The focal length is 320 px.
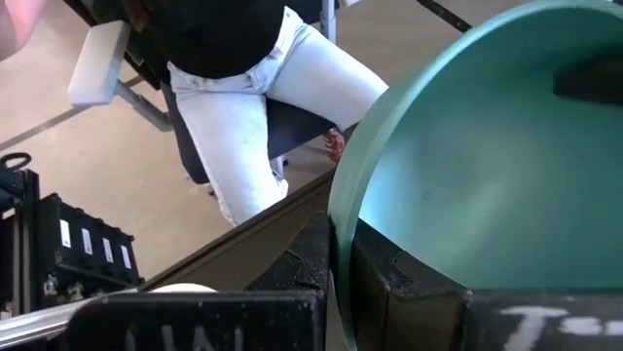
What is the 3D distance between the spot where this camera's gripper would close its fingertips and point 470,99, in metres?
0.074

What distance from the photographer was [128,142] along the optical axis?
1.696m

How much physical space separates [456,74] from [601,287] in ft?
0.375

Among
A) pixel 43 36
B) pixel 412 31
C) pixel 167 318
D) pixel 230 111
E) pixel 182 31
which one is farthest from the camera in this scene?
pixel 43 36

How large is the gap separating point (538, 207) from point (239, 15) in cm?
64.9

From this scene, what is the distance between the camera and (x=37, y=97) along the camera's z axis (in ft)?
6.825

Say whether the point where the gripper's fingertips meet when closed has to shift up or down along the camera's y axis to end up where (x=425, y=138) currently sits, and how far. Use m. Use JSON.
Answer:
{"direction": "up", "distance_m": 0.034}

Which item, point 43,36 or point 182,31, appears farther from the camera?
point 43,36

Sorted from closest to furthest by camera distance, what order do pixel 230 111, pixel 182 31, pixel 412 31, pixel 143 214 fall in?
pixel 182 31 → pixel 230 111 → pixel 143 214 → pixel 412 31

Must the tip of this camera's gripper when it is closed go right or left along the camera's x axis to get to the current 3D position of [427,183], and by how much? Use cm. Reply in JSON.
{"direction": "right", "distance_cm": 4.1}

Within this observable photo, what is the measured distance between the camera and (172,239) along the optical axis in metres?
1.347

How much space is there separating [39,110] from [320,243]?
2630 millimetres

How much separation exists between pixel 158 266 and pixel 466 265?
54.18 inches

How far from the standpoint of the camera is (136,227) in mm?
1412

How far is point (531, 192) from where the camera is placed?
0.145m

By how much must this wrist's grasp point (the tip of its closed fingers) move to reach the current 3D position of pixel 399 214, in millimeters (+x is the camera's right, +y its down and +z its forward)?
(28, -1, 31)

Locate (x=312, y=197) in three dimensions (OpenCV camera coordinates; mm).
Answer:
(2, 26, 379)

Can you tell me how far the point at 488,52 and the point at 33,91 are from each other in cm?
284.6

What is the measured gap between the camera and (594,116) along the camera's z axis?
0.130 metres

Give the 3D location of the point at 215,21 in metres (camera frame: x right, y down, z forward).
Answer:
(-0.189, -0.303, 0.627)

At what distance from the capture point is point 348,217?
84 millimetres

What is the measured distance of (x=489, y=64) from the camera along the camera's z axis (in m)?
0.114

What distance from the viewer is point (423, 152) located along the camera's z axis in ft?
0.443

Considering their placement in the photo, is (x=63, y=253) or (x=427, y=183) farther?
(x=63, y=253)

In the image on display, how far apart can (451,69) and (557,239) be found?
9.7cm

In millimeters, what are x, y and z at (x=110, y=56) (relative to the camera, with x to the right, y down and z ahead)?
(-447, -265, 702)
